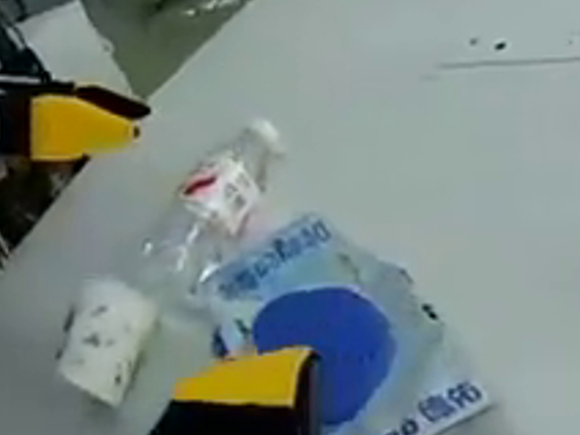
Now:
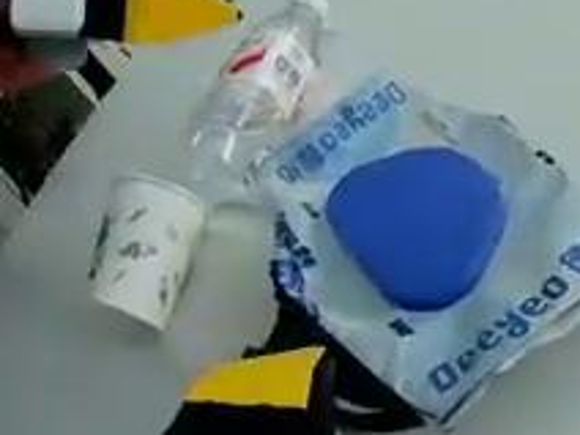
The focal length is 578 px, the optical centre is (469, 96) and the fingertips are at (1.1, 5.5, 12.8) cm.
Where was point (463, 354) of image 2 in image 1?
out of view
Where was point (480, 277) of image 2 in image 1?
[364, 405]
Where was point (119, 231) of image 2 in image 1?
[83, 321]
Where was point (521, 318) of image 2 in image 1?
out of view
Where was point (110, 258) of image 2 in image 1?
[75, 343]
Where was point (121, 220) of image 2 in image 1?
[85, 312]
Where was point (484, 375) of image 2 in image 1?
out of view
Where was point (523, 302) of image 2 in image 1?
[386, 434]
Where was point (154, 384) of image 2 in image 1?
out of view
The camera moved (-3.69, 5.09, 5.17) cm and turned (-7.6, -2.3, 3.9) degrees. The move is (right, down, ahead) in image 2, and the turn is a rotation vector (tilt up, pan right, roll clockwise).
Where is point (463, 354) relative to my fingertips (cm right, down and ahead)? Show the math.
Same point in image 1: out of view, so can't triangulate
Depth ≈ 17.8 cm
Right of the camera ≈ -0.2 cm
Down from the camera ≈ 8.6 cm
Offset = (right, down, depth) - fingertips = (-0.2, 8.6, 17.8) - (1.1, 5.5, 12.8) = (-1.3, 3.1, 5.0) cm
Between the fingers? no
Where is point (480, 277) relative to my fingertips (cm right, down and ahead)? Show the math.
Same point in image 1: (364, 405)
Lens distortion: too large to triangulate
Depth ≈ 21.9 cm
Right of the camera ≈ 0.4 cm
Down from the camera ≈ 7.1 cm
Offset = (right, down, depth) - fingertips = (0.4, 7.1, 21.9) - (1.1, 5.5, 12.8) = (-0.7, 1.6, 9.1) cm
Between the fingers? no
